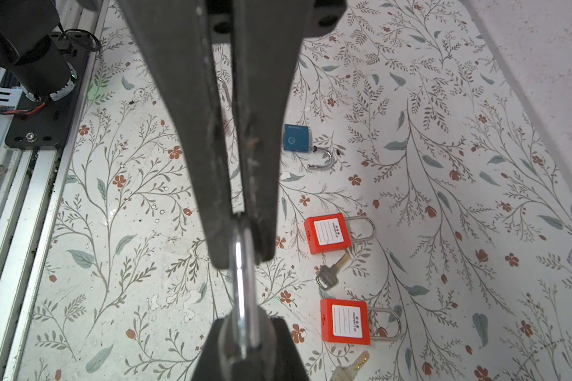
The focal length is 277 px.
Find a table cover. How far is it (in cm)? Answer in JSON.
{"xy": [123, 321], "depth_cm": 28.9}
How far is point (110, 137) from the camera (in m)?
0.379
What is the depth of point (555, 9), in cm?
45.9
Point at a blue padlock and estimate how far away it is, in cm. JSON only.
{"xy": [297, 137], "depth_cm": 38.6}
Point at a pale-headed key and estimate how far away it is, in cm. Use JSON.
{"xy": [345, 375], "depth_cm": 28.5}
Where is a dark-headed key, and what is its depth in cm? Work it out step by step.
Location: (330, 274)
Endpoints: (317, 282), (351, 261)
Size in the image = sqrt((351 - 317)^2 + (282 - 261)^2) = 40 px
Actual size: about 4.8 cm
Depth = focal length * actual size / size in the image = 277 * 4.8 / 40 = 33.2 cm
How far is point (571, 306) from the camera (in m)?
0.332
